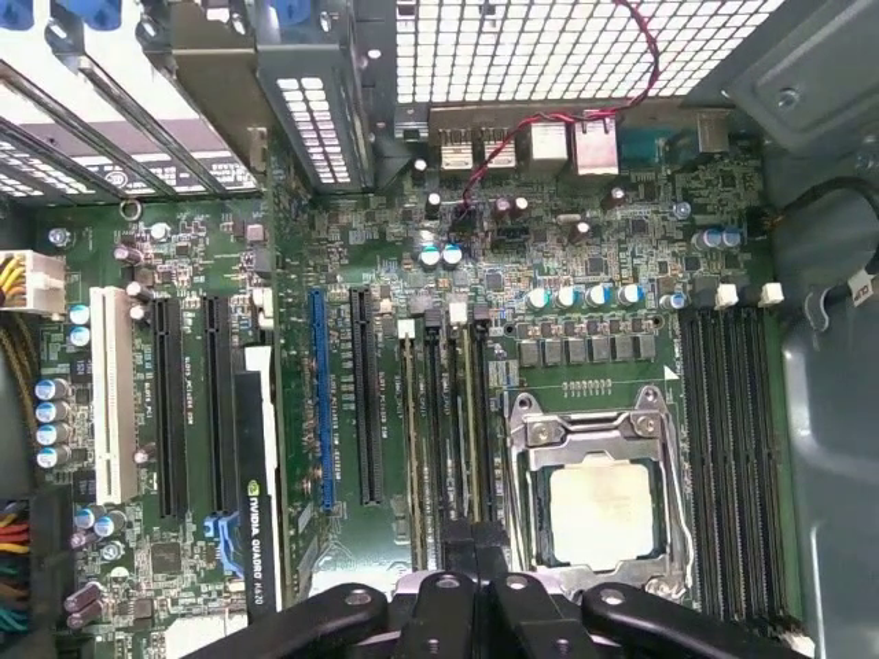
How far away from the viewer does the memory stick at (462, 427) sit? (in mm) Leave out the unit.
231

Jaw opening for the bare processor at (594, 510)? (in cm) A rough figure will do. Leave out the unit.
4

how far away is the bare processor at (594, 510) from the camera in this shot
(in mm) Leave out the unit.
227

